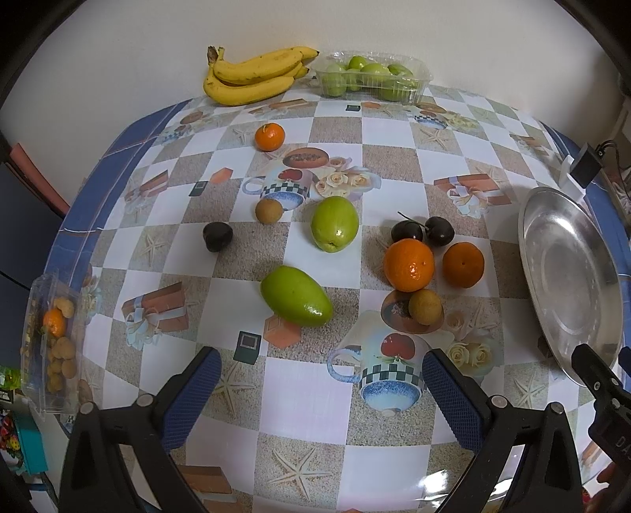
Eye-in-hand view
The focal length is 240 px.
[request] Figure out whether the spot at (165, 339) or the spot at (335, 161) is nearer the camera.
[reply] spot at (165, 339)
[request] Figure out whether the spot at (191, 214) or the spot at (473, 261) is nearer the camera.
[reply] spot at (473, 261)
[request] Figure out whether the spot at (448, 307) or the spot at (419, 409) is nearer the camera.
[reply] spot at (419, 409)
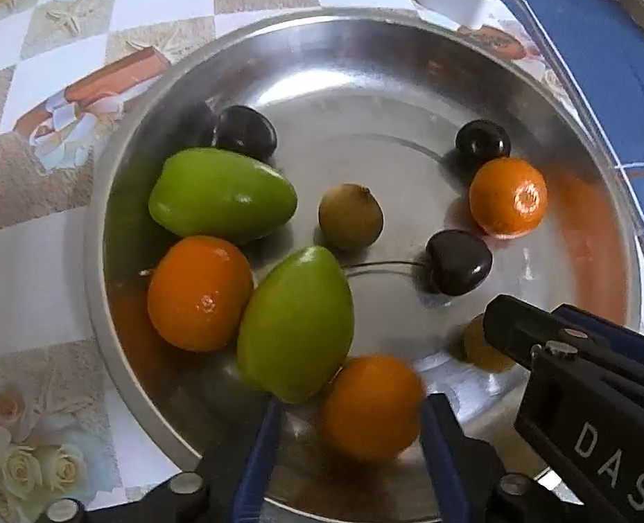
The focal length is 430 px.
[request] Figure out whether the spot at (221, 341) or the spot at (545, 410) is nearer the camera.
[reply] spot at (545, 410)
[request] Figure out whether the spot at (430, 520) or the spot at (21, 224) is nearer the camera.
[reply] spot at (430, 520)
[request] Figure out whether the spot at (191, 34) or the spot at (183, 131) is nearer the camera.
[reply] spot at (183, 131)
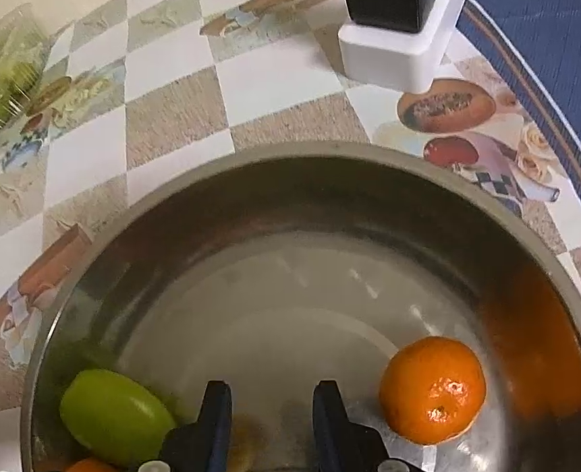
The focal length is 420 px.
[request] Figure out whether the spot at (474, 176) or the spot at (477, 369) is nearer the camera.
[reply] spot at (477, 369)
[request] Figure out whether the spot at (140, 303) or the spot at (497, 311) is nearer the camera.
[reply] spot at (497, 311)
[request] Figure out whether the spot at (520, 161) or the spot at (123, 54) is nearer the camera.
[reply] spot at (520, 161)
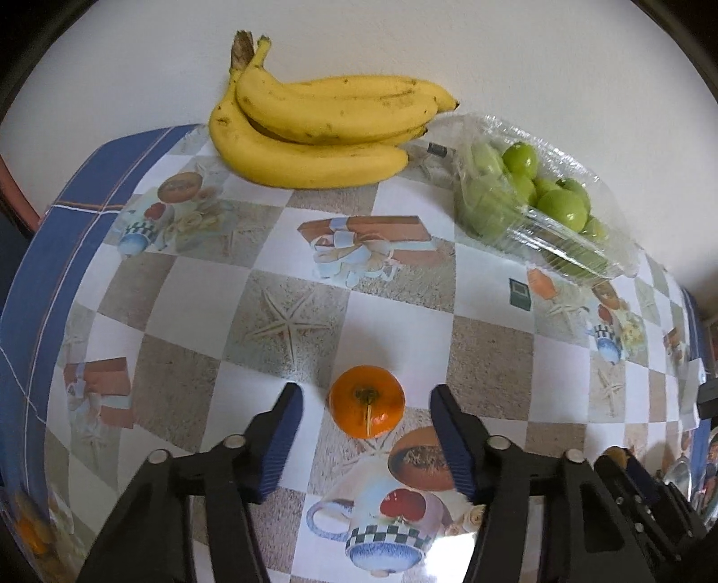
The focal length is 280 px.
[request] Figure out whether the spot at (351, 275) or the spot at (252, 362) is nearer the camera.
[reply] spot at (252, 362)
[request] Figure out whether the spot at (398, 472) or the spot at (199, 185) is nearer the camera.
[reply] spot at (398, 472)
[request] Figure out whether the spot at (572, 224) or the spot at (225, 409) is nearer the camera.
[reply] spot at (225, 409)
